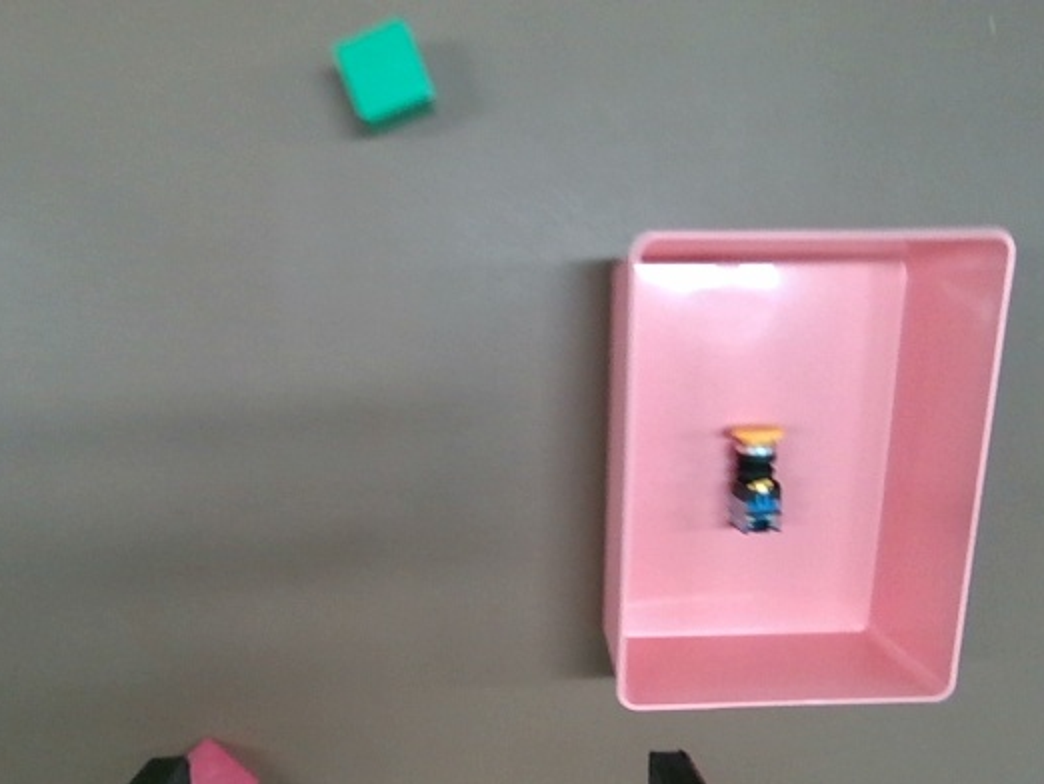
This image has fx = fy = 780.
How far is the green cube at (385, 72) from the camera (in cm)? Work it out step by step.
Actual size ≈ 5.0 cm
Opposite edges: (347, 87), (420, 59)
Size in pixels = √((420 - 347)² + (87 - 59)²) = 78 px
Depth = focal length · actual size / size in pixels = 780 · 5.0 / 78 = 50.0 cm
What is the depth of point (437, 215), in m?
0.561
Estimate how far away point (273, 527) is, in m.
0.612
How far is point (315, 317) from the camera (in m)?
0.576
